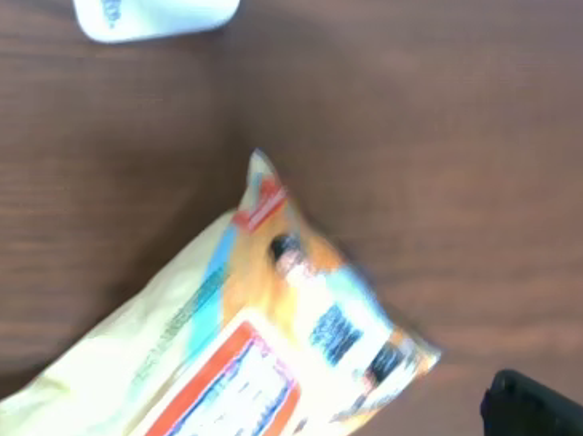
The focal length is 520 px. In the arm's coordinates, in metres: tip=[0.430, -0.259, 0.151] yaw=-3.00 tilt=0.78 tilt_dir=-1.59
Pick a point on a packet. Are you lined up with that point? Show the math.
Packet: pixel (200, 401)
Spot straight below the gripper: (176, 392)
Gap right in the picture ~ 0.010 m
Gap up in the picture ~ -0.003 m
Picture right, in the arm's axes = (cos(yaw), sin(yaw)) = (cos(-3.00), sin(-3.00)) = (-0.990, -0.141)
Picture up, in the arm's axes = (-sin(yaw), cos(yaw)) = (0.141, -0.990)
Move = gap right * picture right + gap up * picture up = 0.010 * (-0.990, -0.141) + (-0.003) * (0.141, -0.990) = (-0.010, 0.002) m
Goal = tip + move = (0.430, -0.259) + (-0.010, 0.002) = (0.420, -0.257) m
Distance to move = sqrt((-0.010)**2 + 0.002**2) = 0.010 m
Lined up (within 0.02 m)? 0.010 < 0.02, so yes
